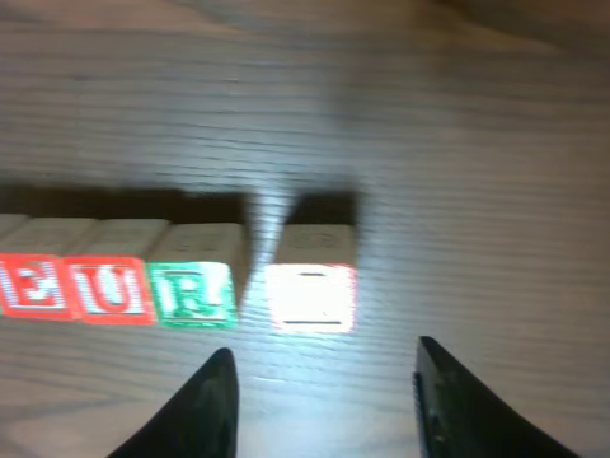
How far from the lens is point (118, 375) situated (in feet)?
0.701

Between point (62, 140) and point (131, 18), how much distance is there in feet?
0.179

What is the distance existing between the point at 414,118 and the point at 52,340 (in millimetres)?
199

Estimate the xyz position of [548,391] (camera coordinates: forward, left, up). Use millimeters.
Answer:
(195, -118, -78)

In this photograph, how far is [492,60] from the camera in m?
0.133

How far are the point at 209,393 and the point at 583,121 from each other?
147 millimetres

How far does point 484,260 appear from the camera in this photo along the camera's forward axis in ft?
0.546

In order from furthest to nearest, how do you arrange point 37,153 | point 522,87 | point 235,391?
point 37,153, point 522,87, point 235,391

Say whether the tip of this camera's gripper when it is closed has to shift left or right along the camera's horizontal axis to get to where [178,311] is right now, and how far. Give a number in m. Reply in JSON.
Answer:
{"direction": "left", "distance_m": 0.048}

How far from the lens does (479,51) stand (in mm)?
133

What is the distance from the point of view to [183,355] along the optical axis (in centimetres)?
20.4

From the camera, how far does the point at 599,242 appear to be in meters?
0.159

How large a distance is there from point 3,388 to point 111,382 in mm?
63

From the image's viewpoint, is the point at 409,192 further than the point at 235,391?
Yes

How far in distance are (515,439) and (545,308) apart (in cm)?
14.2

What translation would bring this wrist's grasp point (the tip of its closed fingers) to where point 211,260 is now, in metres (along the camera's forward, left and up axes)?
(0.049, 0.034, 0.024)

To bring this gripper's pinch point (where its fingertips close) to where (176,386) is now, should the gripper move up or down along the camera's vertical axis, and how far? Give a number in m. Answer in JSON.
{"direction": "down", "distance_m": 0.047}

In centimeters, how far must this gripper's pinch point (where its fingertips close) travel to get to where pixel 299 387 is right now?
12.1

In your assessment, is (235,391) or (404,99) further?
(404,99)

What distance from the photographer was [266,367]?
0.203 meters

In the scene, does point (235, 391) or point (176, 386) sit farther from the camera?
point (176, 386)

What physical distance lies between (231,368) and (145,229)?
0.304 ft

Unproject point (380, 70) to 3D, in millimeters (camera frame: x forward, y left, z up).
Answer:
(138, -26, 53)

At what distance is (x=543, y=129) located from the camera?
5.57 inches

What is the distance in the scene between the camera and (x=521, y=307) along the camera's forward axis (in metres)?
0.175

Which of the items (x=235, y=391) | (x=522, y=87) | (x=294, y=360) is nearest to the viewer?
(x=235, y=391)

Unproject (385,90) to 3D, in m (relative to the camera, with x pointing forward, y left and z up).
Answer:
(0.141, -0.028, 0.047)
